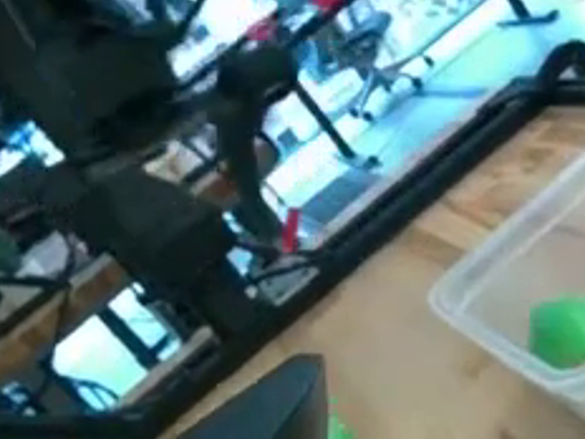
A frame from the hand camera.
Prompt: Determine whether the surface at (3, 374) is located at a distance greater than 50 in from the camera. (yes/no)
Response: yes

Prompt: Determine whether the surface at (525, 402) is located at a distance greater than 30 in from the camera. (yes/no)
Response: no

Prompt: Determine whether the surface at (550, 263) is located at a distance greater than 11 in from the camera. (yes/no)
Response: yes

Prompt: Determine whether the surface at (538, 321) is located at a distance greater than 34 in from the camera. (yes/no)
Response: no

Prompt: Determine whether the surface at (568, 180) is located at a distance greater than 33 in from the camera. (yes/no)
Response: no

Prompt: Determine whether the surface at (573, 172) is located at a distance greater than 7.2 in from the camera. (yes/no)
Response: yes

